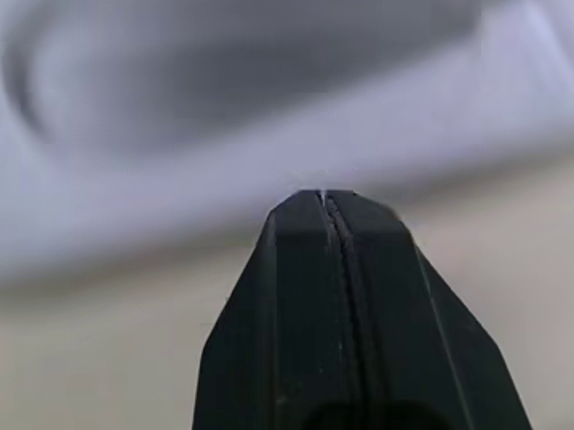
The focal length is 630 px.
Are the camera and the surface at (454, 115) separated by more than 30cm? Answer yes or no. no
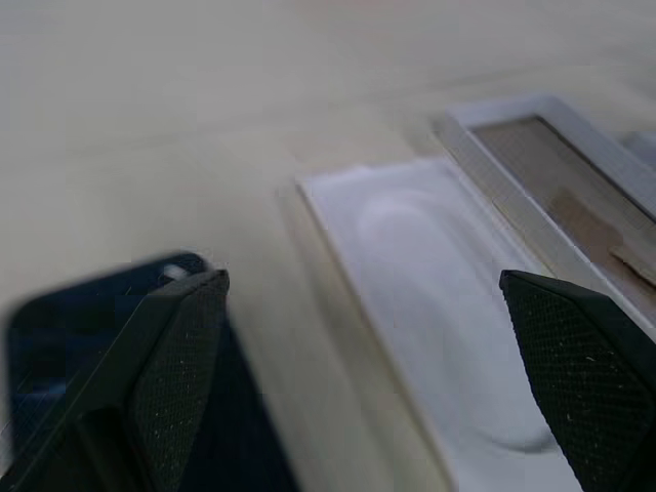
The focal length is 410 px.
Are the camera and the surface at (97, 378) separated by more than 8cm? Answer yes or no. no
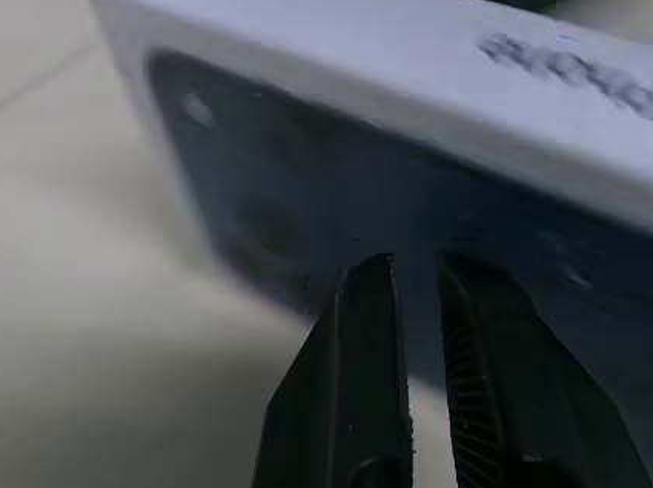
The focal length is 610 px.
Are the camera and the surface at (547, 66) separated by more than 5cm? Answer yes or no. yes
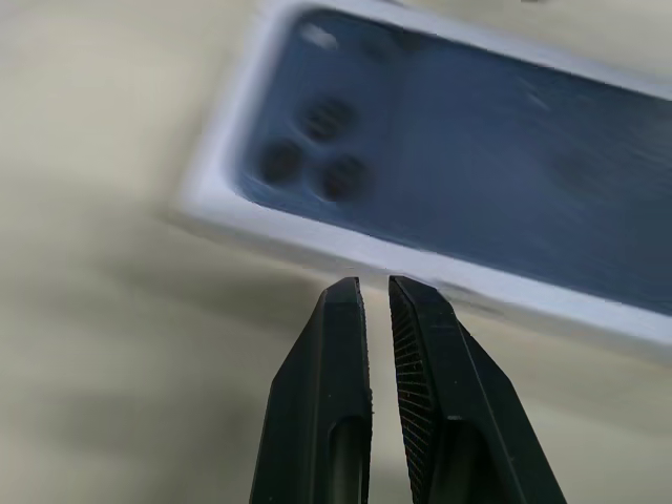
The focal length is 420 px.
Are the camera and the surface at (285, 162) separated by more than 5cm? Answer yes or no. yes
